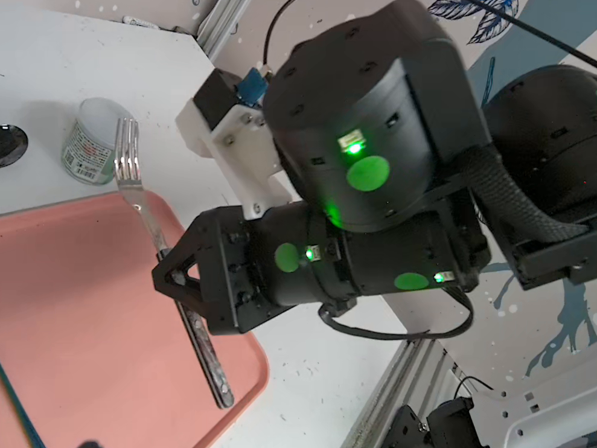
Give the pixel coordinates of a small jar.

column 92, row 142

